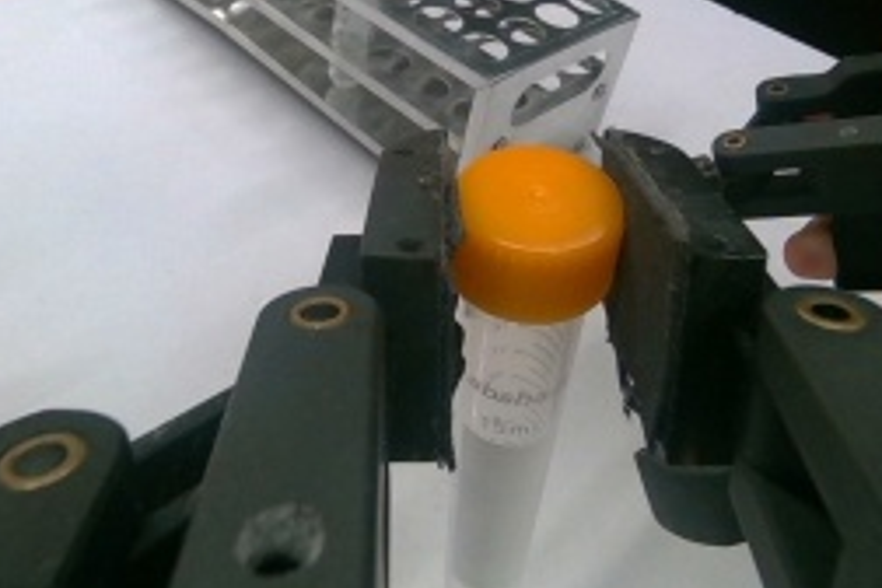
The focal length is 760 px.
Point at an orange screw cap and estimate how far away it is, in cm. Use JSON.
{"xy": [537, 197], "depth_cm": 9.3}
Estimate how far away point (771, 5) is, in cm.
112.6
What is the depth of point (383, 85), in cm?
30.8
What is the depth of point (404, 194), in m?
0.089
